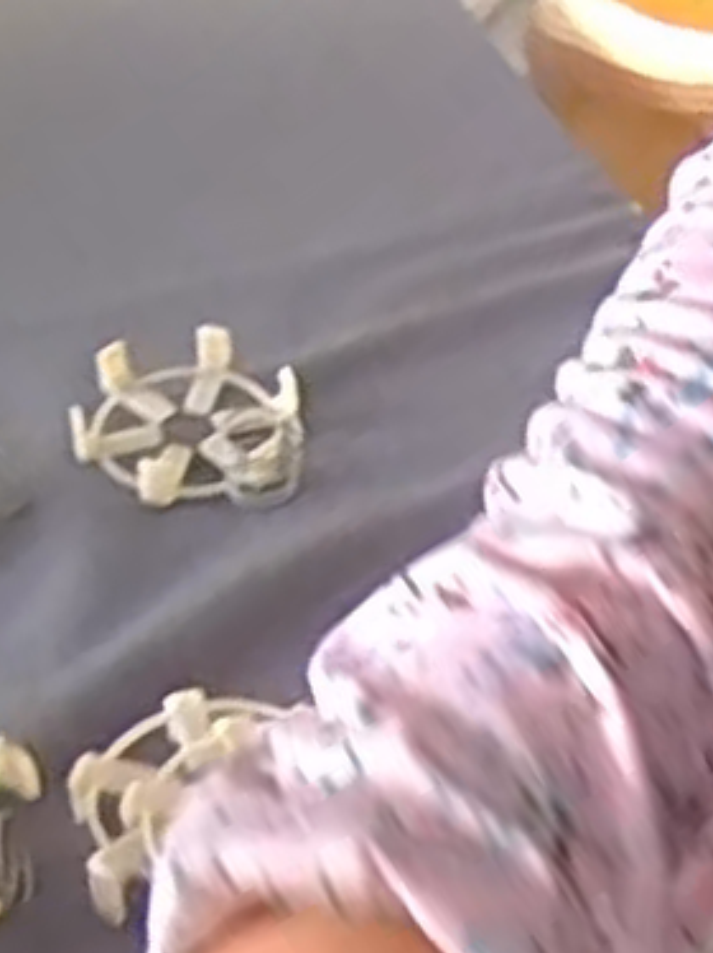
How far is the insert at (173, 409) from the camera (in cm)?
49.2
